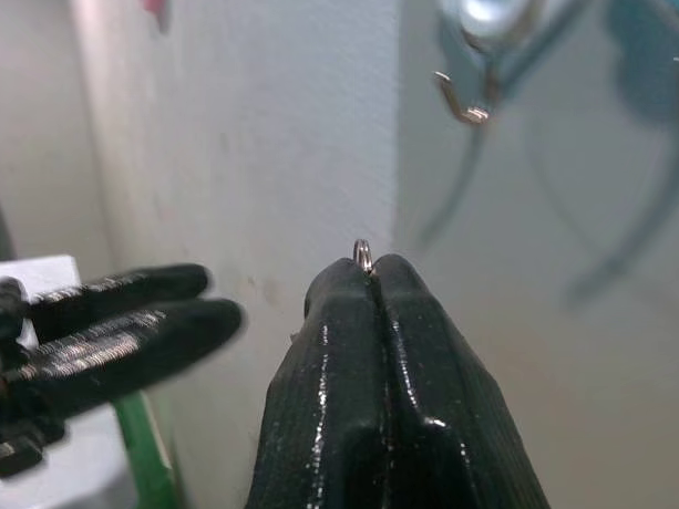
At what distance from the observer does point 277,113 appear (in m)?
0.28

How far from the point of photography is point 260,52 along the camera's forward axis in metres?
0.28

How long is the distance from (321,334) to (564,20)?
0.348ft

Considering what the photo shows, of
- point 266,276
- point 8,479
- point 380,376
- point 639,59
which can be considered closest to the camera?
point 380,376

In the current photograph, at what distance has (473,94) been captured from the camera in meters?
0.14

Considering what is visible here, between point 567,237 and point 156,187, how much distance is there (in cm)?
63.0

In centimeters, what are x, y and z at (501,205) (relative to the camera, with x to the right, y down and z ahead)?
(5.1, -1.6, 14.2)

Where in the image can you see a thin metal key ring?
(362, 253)

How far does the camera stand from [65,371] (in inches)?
5.42

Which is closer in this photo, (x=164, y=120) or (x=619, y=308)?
(x=619, y=308)

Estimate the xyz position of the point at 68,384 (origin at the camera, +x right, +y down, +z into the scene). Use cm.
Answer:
(-8.4, 4.0, 13.8)

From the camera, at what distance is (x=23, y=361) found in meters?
0.14

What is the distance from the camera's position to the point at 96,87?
0.92 m

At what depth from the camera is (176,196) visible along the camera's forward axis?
562mm

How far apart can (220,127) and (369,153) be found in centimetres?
22.0

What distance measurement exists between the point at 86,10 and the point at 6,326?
2.960 feet

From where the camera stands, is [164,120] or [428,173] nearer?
[428,173]

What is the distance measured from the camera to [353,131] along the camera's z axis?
0.673 ft
